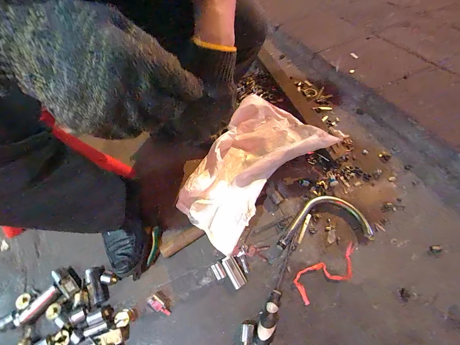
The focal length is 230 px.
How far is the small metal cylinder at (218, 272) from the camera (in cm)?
52.5
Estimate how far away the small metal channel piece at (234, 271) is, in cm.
52.3
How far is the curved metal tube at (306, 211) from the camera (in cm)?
59.4
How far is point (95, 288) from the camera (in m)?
0.486
